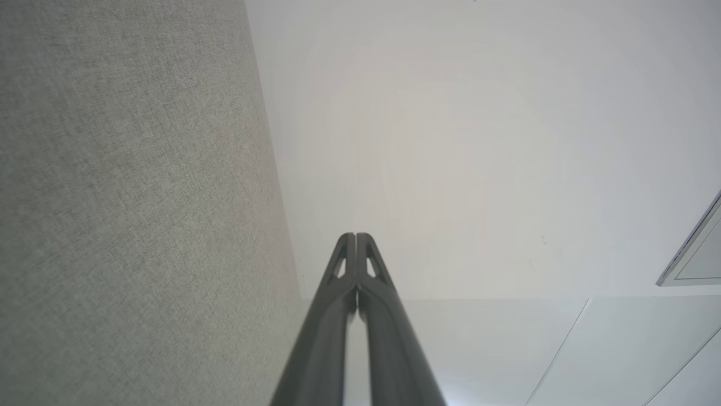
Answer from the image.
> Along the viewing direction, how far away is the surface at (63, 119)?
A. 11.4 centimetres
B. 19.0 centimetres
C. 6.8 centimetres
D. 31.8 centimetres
A. 11.4 centimetres
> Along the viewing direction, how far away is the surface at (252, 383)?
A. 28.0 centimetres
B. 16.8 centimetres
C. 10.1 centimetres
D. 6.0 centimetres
A. 28.0 centimetres
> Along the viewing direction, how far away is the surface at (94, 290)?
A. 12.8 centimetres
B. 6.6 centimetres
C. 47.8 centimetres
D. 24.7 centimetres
A. 12.8 centimetres
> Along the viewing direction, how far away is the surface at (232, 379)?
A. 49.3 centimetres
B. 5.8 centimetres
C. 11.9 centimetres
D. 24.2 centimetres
D. 24.2 centimetres
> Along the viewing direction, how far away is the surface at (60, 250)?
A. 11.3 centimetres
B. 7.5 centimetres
A. 11.3 centimetres
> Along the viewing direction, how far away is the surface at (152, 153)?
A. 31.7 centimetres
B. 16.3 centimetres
B. 16.3 centimetres
